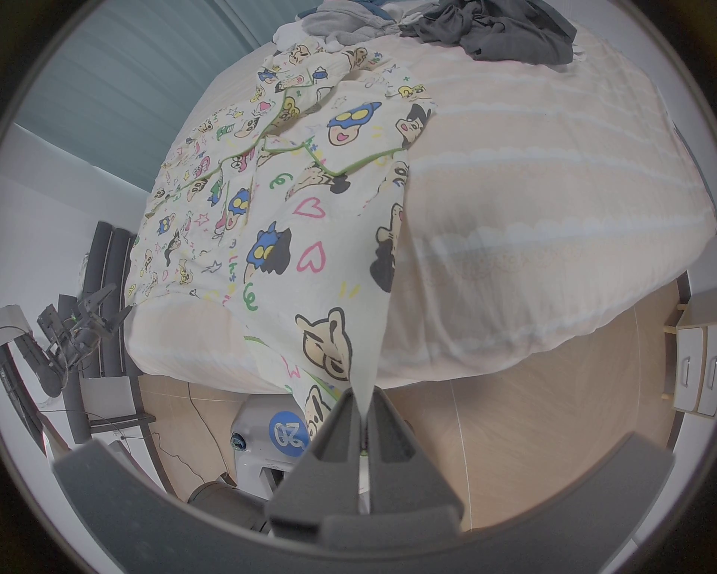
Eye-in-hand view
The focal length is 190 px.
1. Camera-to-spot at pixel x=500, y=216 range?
The camera is 118 millimeters from the spot at pixel x=500, y=216.
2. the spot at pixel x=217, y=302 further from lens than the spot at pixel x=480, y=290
yes
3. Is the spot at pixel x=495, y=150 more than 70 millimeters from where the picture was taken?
yes
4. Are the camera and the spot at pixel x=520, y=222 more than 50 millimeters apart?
yes
